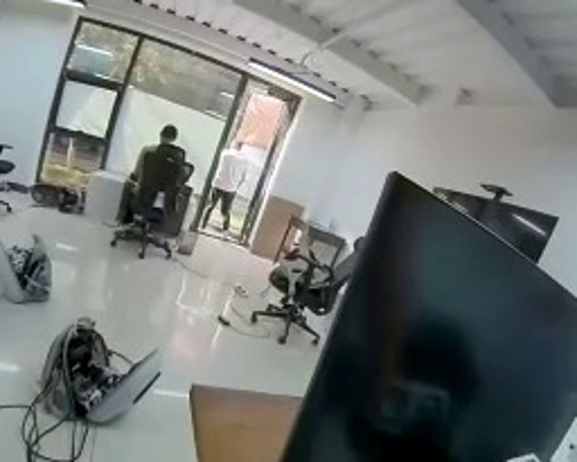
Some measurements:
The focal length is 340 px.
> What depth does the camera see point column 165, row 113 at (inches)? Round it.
About 191 inches.
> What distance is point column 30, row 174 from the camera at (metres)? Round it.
About 4.23 metres.
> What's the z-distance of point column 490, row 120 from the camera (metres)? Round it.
About 3.05 metres.
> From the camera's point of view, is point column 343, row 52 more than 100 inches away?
Yes.
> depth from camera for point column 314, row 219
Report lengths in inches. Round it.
About 209 inches.
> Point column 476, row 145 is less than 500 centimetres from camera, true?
Yes.
